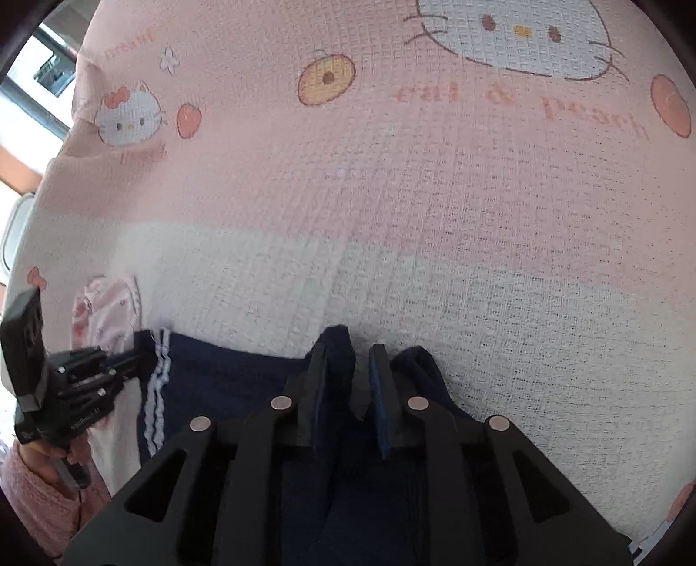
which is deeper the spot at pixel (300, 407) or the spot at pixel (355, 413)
the spot at pixel (355, 413)

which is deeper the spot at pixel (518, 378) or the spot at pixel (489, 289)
the spot at pixel (489, 289)

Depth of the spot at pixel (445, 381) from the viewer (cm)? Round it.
13 centimeters

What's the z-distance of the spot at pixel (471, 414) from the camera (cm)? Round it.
12 centimeters

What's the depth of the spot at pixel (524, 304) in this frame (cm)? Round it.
12 centimeters

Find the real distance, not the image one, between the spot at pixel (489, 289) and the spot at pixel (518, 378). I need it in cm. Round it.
5 centimeters

